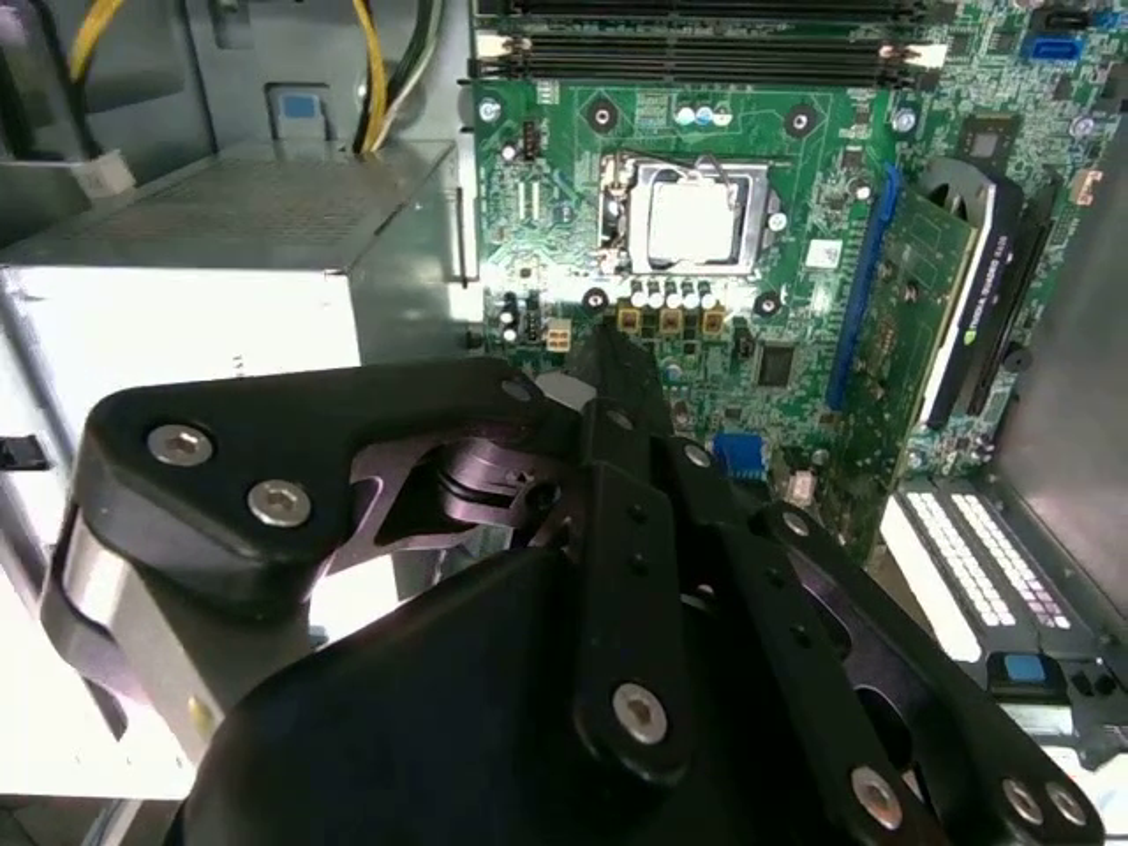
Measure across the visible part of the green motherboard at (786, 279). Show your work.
Physical size ≈ 24.3 cm
Opposite edges: (482, 279), (1058, 279)
Size in the image = 1058 − 482 = 576 px
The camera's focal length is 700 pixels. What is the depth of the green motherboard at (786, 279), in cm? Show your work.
Depth = focal length × physical size ÷ size in the image = 700 × 24.3 ÷ 576 = 29.5 cm
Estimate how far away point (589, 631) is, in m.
0.071
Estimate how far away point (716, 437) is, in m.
0.336
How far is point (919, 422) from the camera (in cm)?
24.9
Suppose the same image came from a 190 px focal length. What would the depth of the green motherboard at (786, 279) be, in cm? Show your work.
Depth = focal length × physical size ÷ size in the image = 190 × 24.3 ÷ 576 = 8.0 cm
